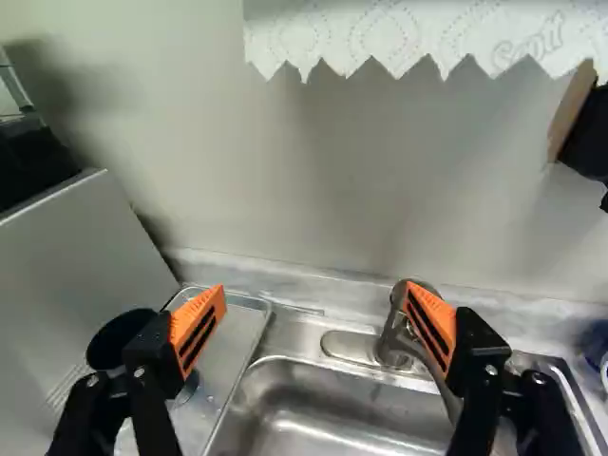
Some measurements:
Input: Which of the hanging paper towel located at (409, 32) and the wall located at (313, 190) is at the front, depth-wise?
Output: the hanging paper towel
Input: Could you estimate how far point (157, 146) is from the camera? Roughly is fine.
Output: 15 inches
Input: Depth to point (364, 18), please. Roughly is fine.
Output: 4 inches
Input: Find the depth of point (72, 293). Roughly is fine.
Output: 13 inches
